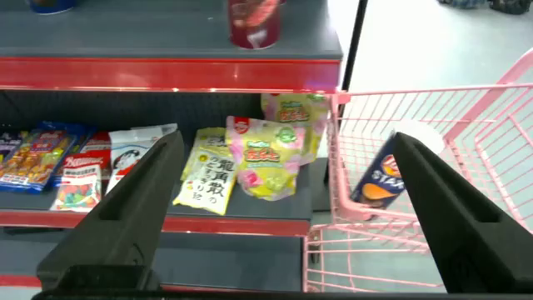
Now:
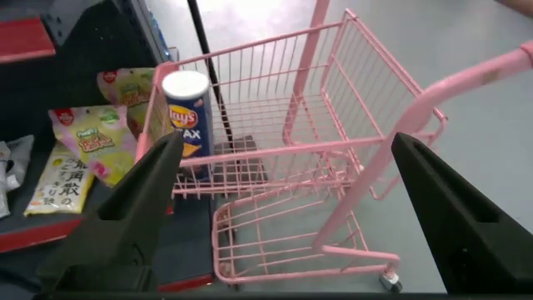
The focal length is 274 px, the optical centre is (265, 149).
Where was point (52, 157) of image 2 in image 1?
[196, 151]
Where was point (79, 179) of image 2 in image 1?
[224, 181]
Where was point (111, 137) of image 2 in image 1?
[279, 154]
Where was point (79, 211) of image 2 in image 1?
[223, 212]
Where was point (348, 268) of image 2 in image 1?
out of view
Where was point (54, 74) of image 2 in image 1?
hidden
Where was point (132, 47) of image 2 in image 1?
hidden
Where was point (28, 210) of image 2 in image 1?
[178, 200]
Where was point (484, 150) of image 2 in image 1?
out of view
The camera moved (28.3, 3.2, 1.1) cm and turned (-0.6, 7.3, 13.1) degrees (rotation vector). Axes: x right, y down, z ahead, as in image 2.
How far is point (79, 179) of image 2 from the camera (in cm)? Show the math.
In image 1: (224, 181)
Lens distortion: small
Corrected for the turn = (224, 181) rotated by (0.6, -7.3, -13.1) degrees = (196, 192)
Parallax in x = 196 - 79 = 117 px
Pixels from centre = 196 - 265 = -69 px
Depth = (focal length · move right - pixels from centre · move ahead) / parallax = (274 · 28.3 - (-69) · 1.1) / 117 = (7754.2 - (-75.9)) / 117 = 7830.1 / 117 = 66.9 cm
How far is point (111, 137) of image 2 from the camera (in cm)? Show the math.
In image 1: (279, 154)
Lens distortion: small
Corrected for the turn = (279, 154) rotated by (0.6, -7.3, -13.1) degrees = (245, 152)
Parallax in x = 245 - 111 = 134 px
Pixels from centre = 245 - 265 = -20 px
Depth = (focal length · move right - pixels from centre · move ahead) / parallax = (274 · 28.3 - (-20) · 1.1) / 134 = (7754.2 - (-22)) / 134 = 7776.2 / 134 = 58.0 cm
